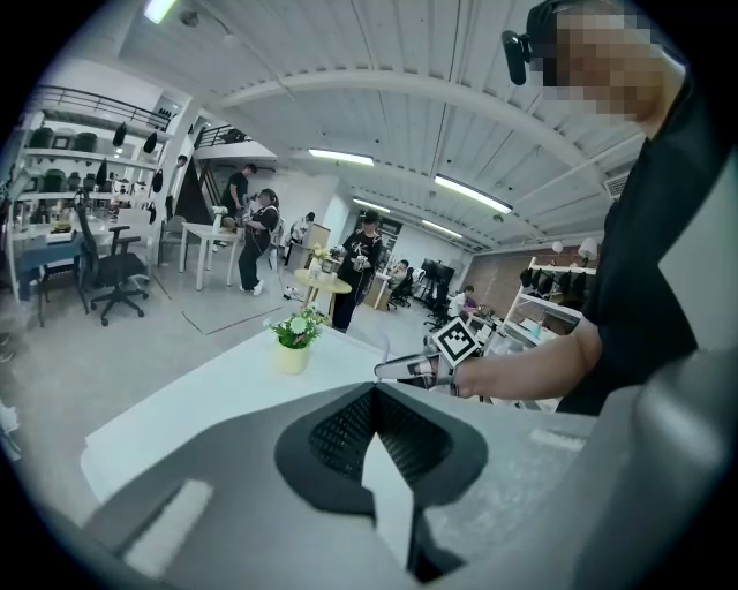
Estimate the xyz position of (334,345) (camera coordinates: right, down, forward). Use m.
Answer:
(-0.132, 0.180, 0.626)

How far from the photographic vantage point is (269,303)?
2235mm

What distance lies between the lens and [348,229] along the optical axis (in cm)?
509.4

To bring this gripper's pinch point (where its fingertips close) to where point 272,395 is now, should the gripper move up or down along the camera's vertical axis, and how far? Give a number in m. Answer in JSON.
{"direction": "down", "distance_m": 0.175}

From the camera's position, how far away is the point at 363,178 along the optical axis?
3.715 metres

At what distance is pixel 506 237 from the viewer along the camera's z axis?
3615 mm

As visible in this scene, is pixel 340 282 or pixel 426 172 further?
pixel 426 172

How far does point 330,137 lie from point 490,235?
14.425 feet

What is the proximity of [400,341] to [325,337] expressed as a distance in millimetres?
2200

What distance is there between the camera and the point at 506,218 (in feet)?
8.907

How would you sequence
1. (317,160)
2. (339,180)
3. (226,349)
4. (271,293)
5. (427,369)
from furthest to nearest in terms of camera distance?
(339,180) > (317,160) > (271,293) > (226,349) > (427,369)

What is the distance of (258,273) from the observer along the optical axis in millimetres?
3018

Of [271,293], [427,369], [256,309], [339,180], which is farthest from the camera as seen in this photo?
[339,180]

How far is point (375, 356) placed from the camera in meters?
0.643

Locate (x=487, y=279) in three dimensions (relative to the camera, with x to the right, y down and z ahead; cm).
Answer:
(311.0, -45.9, 415.4)

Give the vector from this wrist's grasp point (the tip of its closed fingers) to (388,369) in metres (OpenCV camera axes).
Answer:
(0.026, 0.089, 0.214)

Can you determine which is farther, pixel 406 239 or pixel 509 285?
pixel 406 239

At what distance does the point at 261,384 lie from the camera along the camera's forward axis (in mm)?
351

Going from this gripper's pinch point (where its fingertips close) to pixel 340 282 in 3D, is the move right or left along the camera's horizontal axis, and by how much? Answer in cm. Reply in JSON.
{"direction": "left", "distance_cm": 31.6}

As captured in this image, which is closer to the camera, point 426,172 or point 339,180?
point 426,172

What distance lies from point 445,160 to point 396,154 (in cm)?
84.6

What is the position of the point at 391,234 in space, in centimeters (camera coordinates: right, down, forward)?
(57.1, -171.3, 462.7)

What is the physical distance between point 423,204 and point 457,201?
44.41 inches

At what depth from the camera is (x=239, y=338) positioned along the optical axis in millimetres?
1426

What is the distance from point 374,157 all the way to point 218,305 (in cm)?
344.3

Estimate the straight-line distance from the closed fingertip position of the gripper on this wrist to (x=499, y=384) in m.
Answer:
0.291

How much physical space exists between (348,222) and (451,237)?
301.2cm
